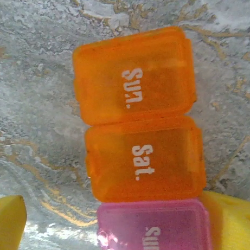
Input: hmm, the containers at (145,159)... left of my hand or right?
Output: right
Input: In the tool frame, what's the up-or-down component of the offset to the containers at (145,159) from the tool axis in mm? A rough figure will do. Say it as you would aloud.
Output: up thirty millimetres
